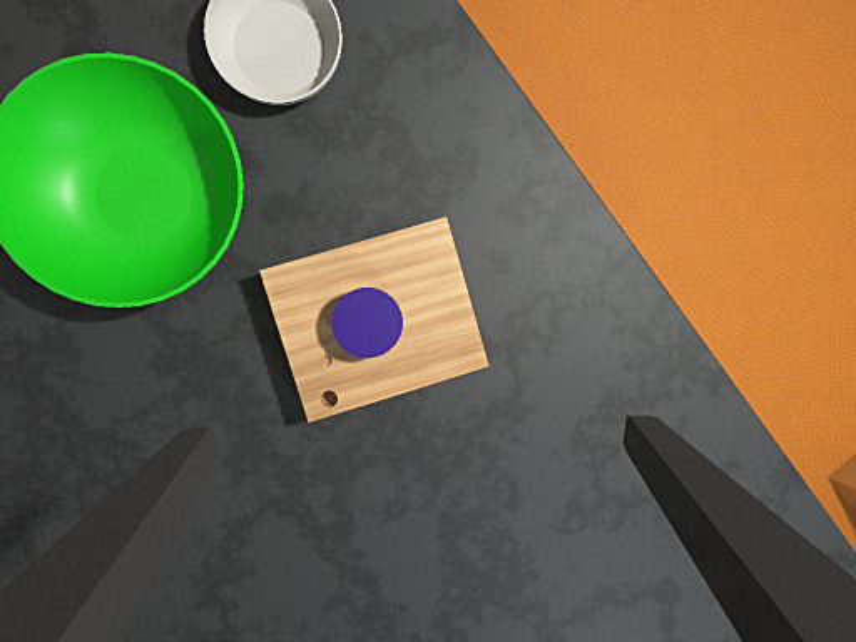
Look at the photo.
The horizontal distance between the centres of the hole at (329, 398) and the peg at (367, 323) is 6.6 cm.
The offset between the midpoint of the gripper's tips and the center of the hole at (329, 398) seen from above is 7.3 cm.
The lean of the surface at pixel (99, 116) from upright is 46 deg.
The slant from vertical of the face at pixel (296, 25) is 90 deg.
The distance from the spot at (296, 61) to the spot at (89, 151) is 16.9 cm.
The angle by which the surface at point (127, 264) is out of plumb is 50 deg.
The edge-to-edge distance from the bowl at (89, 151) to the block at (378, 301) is 2.9 cm.
